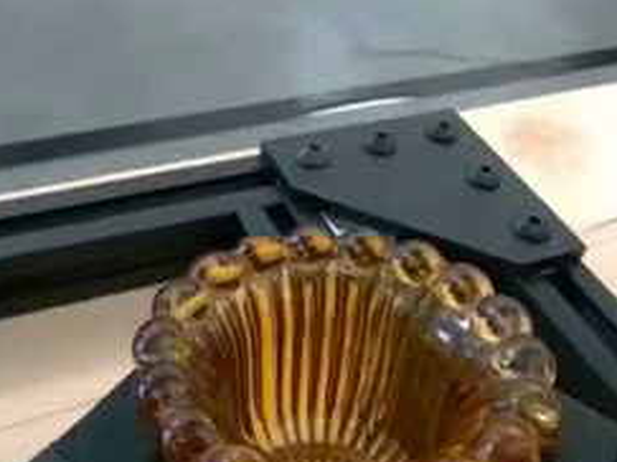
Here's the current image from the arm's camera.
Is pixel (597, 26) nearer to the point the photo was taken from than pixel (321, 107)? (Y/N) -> N.
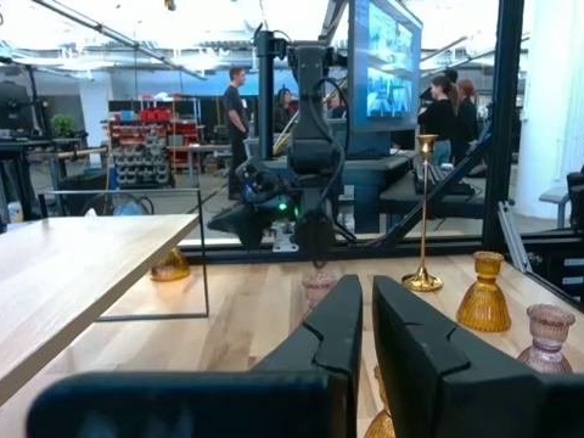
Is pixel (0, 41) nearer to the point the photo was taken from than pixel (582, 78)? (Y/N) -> N.
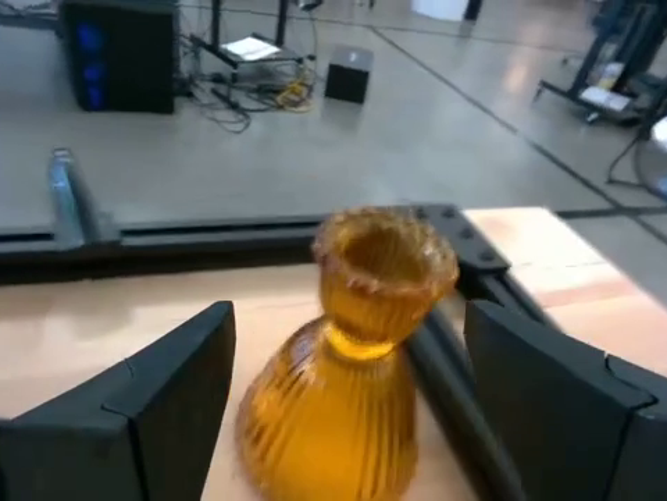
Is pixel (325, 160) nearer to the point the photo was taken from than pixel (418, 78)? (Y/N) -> Y.
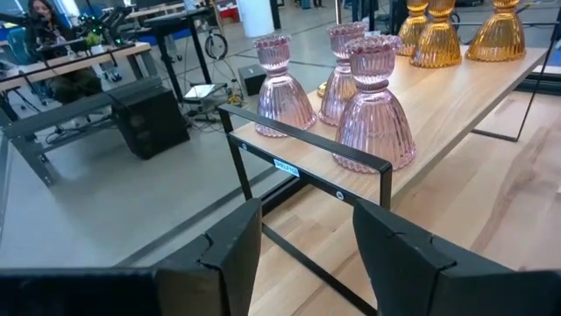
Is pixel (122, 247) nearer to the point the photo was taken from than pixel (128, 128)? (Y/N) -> Y.
